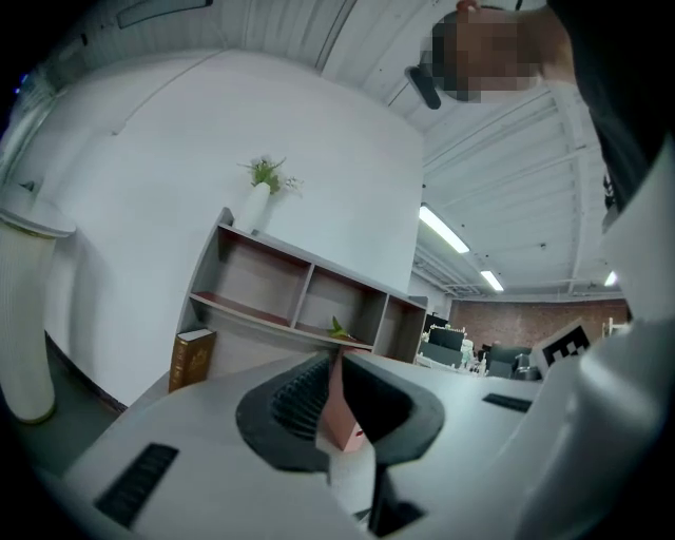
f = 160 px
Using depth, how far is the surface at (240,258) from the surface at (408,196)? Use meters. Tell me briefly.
Measured point to point, the surface at (240,258) and the surface at (408,196) are 0.973 meters apart.
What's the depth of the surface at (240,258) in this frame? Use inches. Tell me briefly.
The range from the camera to the surface at (240,258) is 20.3 inches.
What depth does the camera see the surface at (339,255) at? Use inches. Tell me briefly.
The range from the camera to the surface at (339,255) is 26.4 inches.
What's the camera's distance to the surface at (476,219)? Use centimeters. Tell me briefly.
Looking through the camera, the surface at (476,219) is about 183.8 centimeters away.
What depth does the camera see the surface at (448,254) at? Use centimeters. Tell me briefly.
The camera is separated from the surface at (448,254) by 292.9 centimeters.
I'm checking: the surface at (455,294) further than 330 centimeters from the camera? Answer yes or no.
Yes
